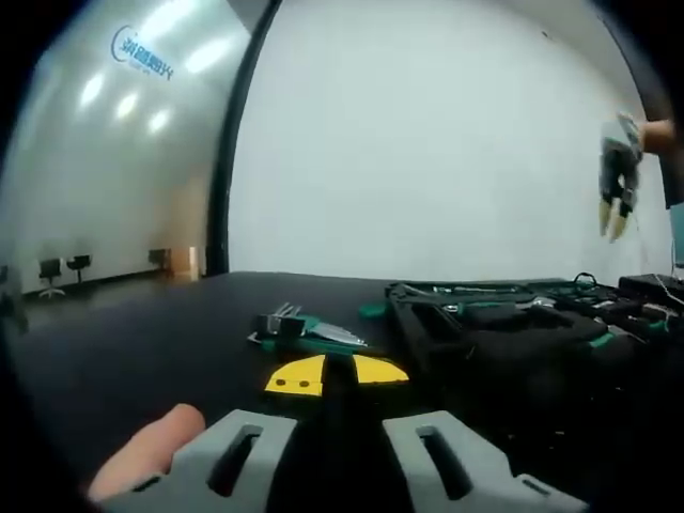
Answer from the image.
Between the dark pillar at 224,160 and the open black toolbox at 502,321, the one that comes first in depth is the open black toolbox.
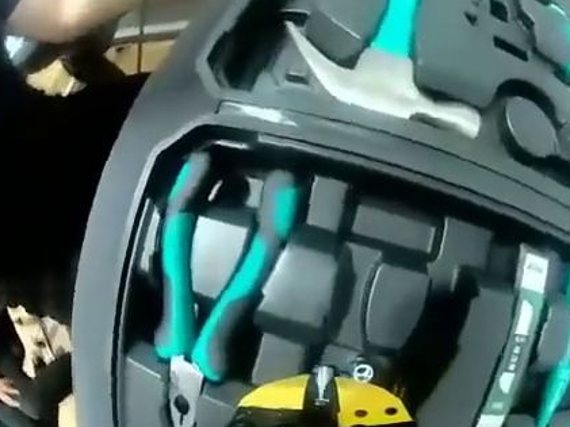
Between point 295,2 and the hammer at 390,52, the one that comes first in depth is the hammer at 390,52.
